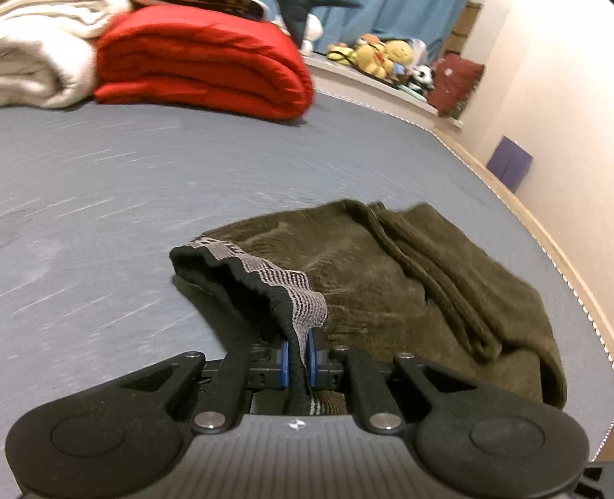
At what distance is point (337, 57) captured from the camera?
4.459 feet

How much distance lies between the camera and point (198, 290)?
0.970 feet

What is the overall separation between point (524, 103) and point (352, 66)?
990mm

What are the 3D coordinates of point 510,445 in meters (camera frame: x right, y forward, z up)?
(0.045, 0.043, -0.042)

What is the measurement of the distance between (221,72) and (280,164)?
1.019 feet

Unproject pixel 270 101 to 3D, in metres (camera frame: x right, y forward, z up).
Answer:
(-0.091, 0.702, 0.385)

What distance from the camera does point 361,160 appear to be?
2.382ft

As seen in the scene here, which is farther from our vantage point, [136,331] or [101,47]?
[101,47]

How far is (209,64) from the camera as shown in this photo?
58.6 centimetres

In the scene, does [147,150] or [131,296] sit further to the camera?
[147,150]

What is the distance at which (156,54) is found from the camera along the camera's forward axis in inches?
20.72

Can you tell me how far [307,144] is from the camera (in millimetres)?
693

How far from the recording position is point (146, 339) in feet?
0.770

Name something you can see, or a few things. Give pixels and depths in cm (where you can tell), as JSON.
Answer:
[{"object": "pants", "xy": [408, 282]}, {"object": "folded red blanket", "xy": [204, 61], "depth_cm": 57.8}, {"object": "cream blanket", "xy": [31, 65]}, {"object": "dark red bag", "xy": [454, 79], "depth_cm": 124.2}, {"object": "purple box", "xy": [510, 163], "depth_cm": 116.9}, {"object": "blue-grey quilted bed cover", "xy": [107, 194], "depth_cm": 35.3}]

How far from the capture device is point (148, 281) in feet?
0.925

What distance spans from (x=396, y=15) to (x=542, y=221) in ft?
5.284

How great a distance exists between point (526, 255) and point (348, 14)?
1.724 metres

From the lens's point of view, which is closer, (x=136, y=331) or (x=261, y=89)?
(x=136, y=331)
